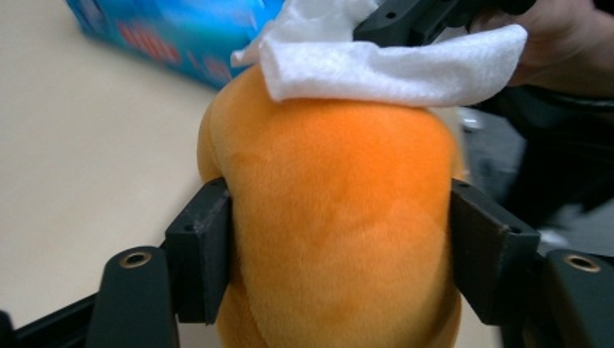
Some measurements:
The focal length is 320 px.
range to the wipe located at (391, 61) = 4 inches
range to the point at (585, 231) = 45 inches
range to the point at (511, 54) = 4 inches
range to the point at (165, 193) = 8 inches
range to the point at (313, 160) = 3 inches
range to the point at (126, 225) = 7 inches
